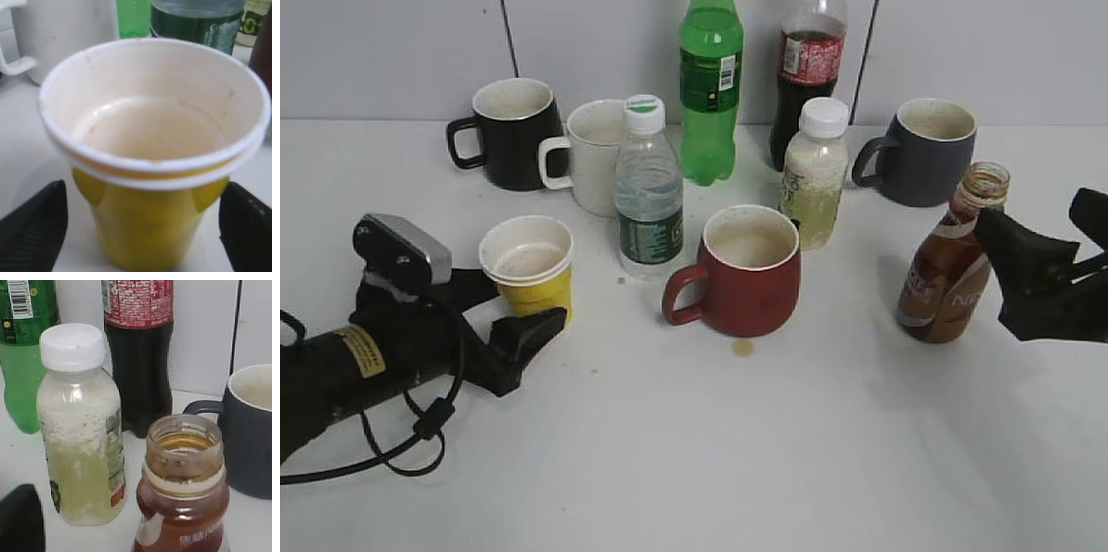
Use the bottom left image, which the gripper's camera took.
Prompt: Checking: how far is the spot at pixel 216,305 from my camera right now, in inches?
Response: 17.6 in

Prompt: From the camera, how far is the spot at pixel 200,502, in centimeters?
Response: 16.2 cm

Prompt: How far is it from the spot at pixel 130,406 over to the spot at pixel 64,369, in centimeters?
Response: 14.4 cm

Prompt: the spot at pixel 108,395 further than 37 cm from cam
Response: no

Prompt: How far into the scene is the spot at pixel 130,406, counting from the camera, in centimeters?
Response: 41.4 cm

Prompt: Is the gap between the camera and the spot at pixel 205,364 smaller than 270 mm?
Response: no

